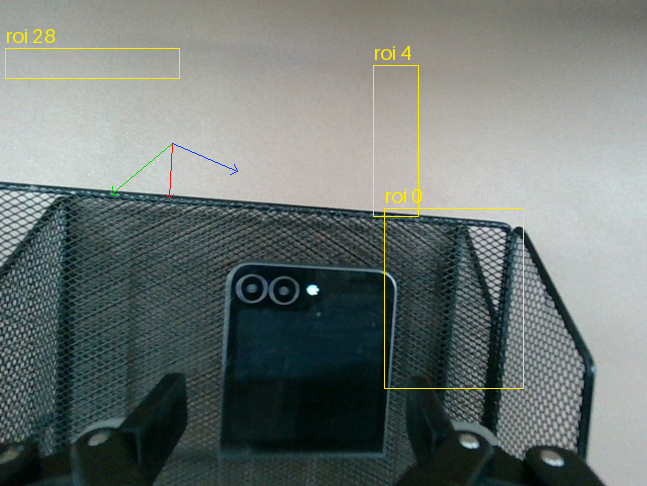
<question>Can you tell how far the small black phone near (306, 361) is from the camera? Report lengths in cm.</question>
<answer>17</answer>
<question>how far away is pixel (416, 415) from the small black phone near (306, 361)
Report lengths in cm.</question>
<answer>5</answer>
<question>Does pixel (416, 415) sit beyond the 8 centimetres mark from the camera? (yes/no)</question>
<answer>Yes</answer>
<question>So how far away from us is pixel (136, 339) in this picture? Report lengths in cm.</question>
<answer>24</answer>
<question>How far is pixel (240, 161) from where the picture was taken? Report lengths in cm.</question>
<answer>24</answer>
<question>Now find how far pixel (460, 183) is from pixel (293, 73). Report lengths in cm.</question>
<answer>13</answer>
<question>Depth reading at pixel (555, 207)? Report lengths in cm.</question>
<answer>26</answer>
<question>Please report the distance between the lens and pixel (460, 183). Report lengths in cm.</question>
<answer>25</answer>
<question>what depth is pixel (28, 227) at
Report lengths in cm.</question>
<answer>20</answer>
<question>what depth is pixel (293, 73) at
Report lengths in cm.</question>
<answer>24</answer>
